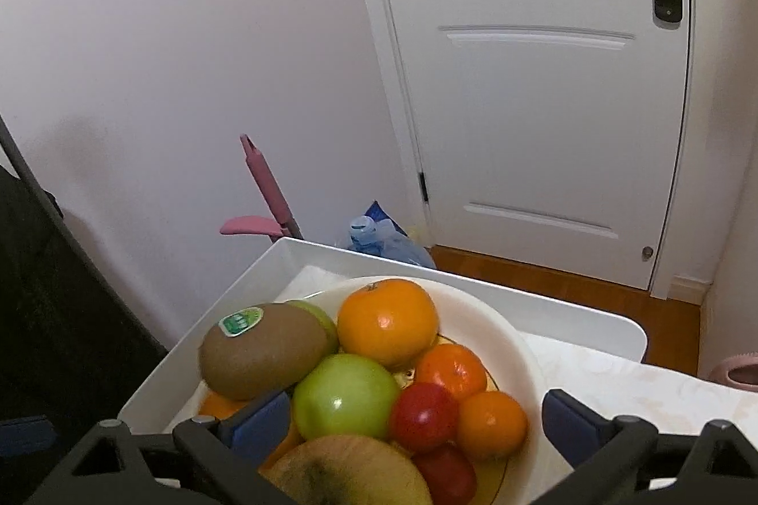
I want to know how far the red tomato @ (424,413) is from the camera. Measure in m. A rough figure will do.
0.19 meters.
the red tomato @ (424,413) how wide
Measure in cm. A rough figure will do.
3 centimeters.
